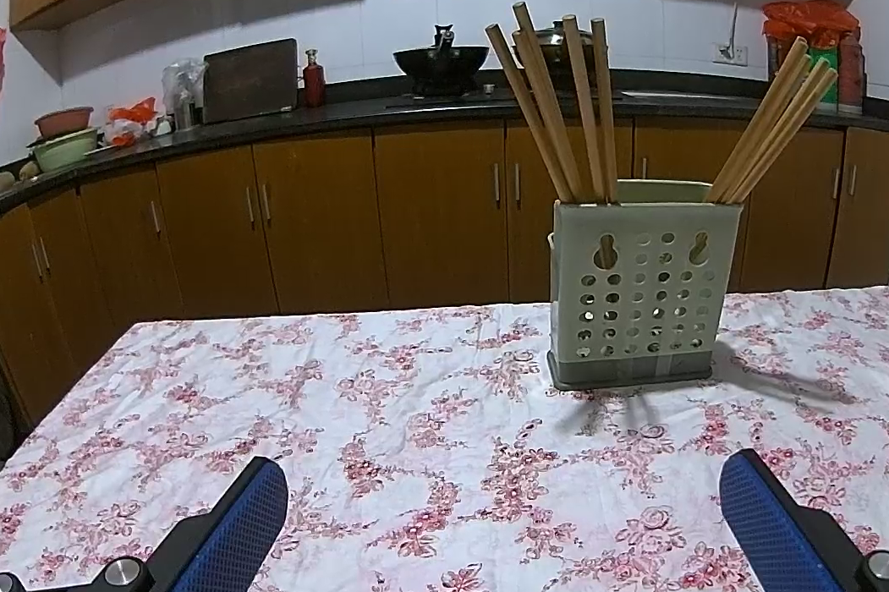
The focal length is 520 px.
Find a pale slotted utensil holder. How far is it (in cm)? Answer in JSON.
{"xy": [644, 268], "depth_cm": 35.2}
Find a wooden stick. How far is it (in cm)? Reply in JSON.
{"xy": [494, 31], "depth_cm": 25.4}
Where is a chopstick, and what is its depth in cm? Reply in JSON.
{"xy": [790, 74], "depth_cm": 27.2}
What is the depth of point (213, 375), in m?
0.410
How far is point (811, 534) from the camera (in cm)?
7.5
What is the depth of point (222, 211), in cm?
147.1
